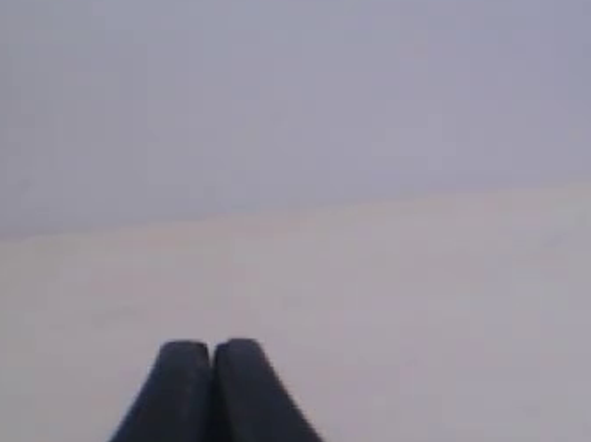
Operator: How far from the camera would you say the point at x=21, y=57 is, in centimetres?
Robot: approx. 64.0 cm
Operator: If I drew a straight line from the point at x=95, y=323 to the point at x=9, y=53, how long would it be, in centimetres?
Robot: approx. 22.3 cm
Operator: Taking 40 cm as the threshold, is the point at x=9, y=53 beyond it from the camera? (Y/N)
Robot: Y
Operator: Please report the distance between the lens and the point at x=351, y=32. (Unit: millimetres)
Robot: approx. 673 mm
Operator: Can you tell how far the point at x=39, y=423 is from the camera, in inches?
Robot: approx. 19.0 in
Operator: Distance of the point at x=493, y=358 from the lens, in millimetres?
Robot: approx. 535 mm
